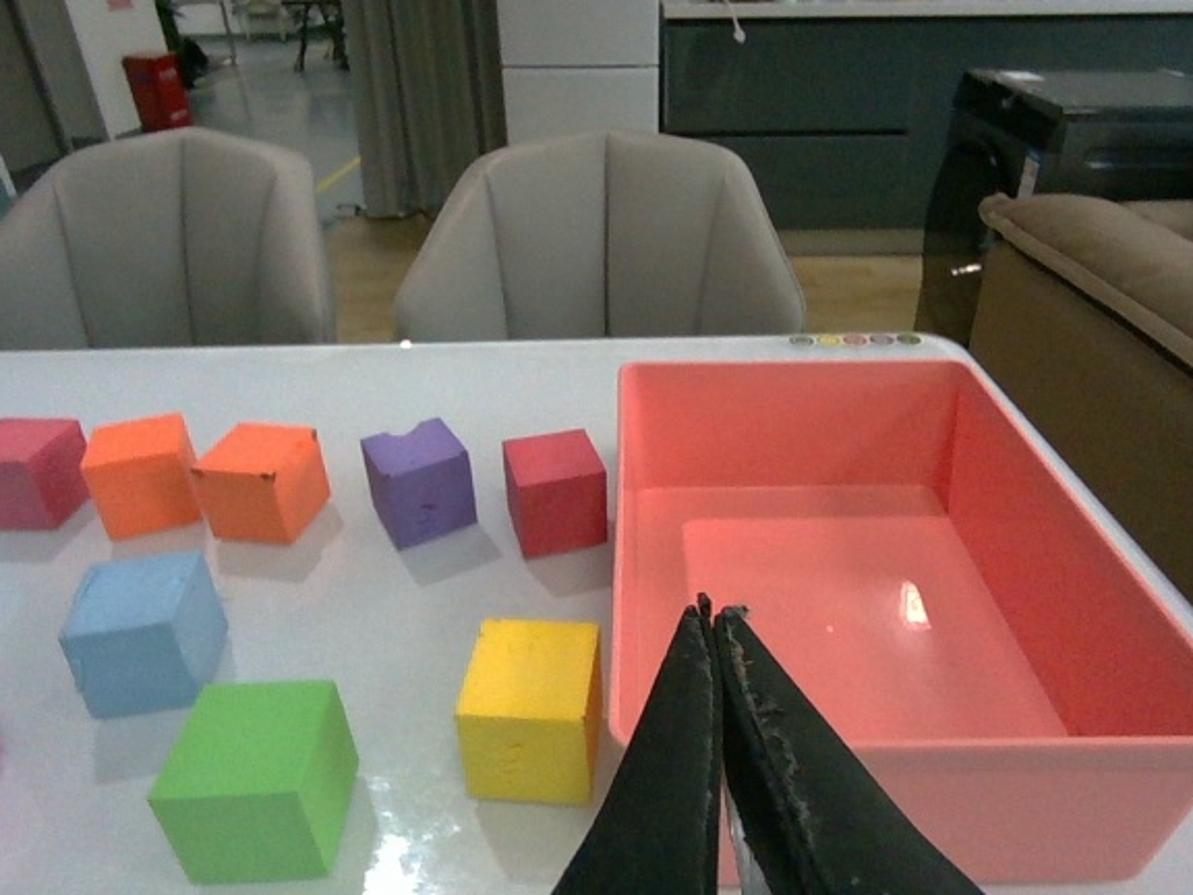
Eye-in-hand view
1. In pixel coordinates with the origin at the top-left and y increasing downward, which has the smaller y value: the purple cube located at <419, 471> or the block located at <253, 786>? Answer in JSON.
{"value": "the purple cube"}
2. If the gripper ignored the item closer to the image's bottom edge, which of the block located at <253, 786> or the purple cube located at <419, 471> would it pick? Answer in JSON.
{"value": "the purple cube"}
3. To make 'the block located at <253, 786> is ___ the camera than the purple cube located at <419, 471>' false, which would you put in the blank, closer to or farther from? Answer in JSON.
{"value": "farther from"}
